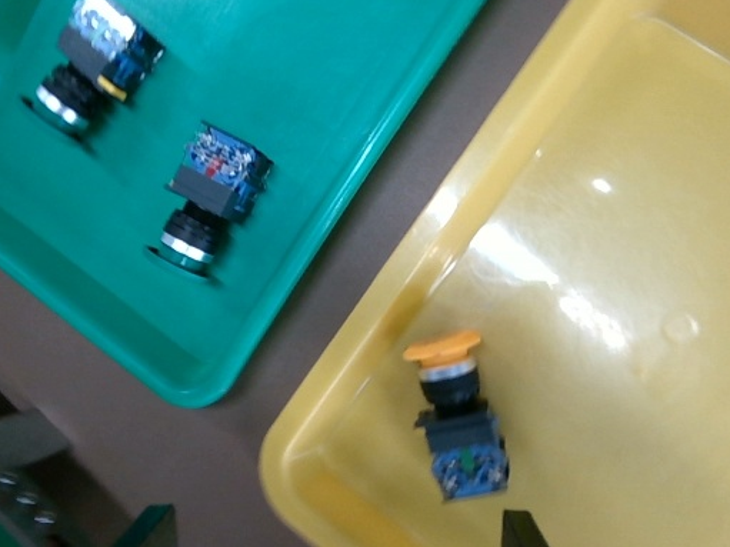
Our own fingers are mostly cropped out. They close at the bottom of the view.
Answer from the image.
Is the yellow tray at pixel x=629, y=230 right of the gripper or left of it?
(1) right (2) left
Answer: (1)
Is the green tray at pixel x=309, y=66 right of the gripper or left of it?
(1) left (2) right
Answer: (1)
how far in front of the tool tip is the yellow tray at pixel x=629, y=230, along the approach
(1) 0.116 m (2) 0.283 m (3) 0.181 m (4) 0.074 m
Answer: (1)
How far must you still advance to be level with the green tray at pixel x=309, y=66?
(1) 0.154 m (2) 0.516 m (3) 0.282 m (4) 0.084 m
Answer: (1)
